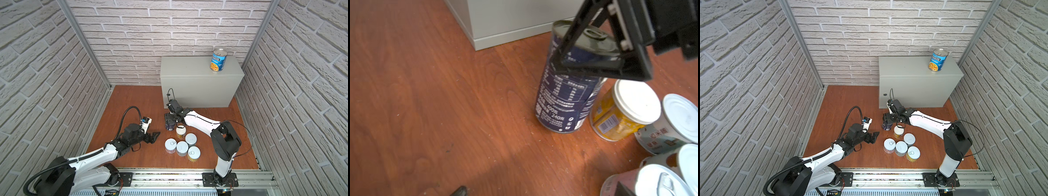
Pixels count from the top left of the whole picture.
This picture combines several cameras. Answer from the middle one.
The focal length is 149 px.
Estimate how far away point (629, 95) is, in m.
0.19
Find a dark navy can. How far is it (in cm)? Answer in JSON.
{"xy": [563, 99], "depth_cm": 16.0}
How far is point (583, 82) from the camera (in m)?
0.14
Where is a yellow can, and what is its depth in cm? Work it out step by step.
Pixel: (618, 111)
Endpoints: (611, 88), (635, 131)
Span in the image = √((635 − 611)² + (131 − 88)²) = 49 px
Actual span ≈ 6.5 cm
Depth = focal length × actual span / span in the image = 149 × 6.5 / 49 = 19.8 cm
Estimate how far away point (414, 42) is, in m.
0.25
